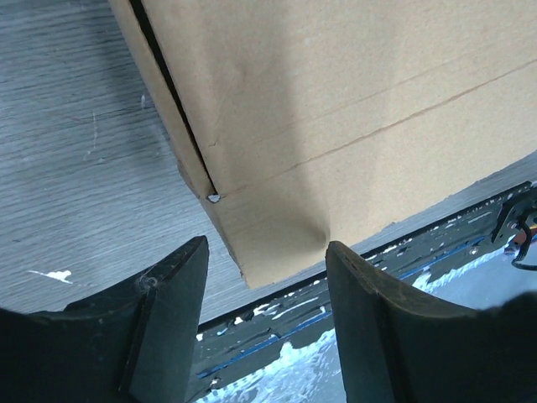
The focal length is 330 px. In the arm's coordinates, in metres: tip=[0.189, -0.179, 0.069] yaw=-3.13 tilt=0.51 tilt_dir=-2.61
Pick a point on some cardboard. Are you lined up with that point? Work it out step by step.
Cardboard: at (338, 117)
Where the gripper would land: (264, 240)
Offset right in the image ≈ 0.027 m
Offset up in the image ≈ 0.057 m
Image right, in the arm's axes = (cos(yaw), sin(yaw)) = (cos(-3.13), sin(-3.13)) = (-1.000, -0.012)
Image up, in the arm's axes = (-sin(yaw), cos(yaw)) = (0.012, -1.000)
Move = offset right * image right + offset up * image up = 0.027 * (-1.000, -0.012) + 0.057 * (0.012, -1.000) = (-0.026, -0.057) m
Target = tip + move = (0.189, -0.179) + (-0.026, -0.057) = (0.163, -0.236) m
Length of the move = sqrt((-0.026)^2 + (-0.057)^2) = 0.063 m
Lined up (within 0.02 m)? 0.063 >= 0.02, so no
